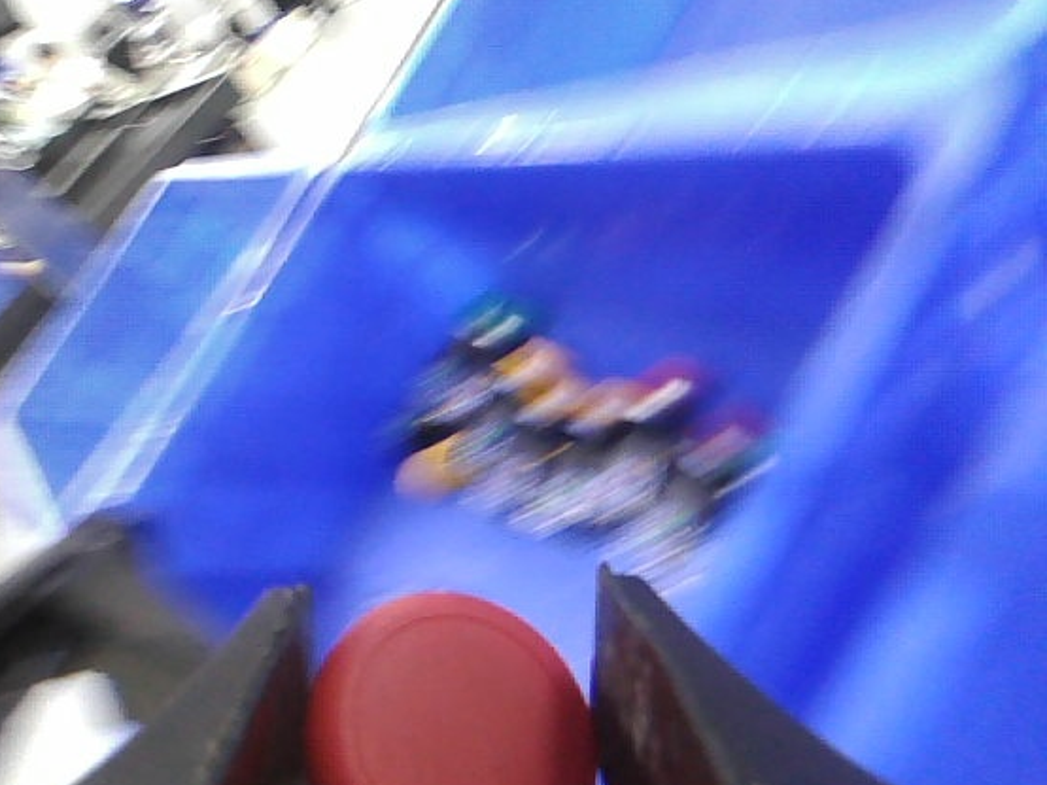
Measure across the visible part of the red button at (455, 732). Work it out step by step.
Physical size ≈ 3.4 cm
Edge pixels: (305, 732), (592, 732)
Size in the image = 592 - 305 = 287 px
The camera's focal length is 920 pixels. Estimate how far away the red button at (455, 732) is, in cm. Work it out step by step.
Depth = focal length · physical size / size in the image = 920 · 3.4 / 287 = 10.9 cm
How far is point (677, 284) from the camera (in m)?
0.45
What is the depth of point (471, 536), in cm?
50.2
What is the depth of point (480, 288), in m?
0.60
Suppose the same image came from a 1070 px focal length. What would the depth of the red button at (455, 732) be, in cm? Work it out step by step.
Depth = focal length · physical size / size in the image = 1070 · 3.4 / 287 = 12.7 cm
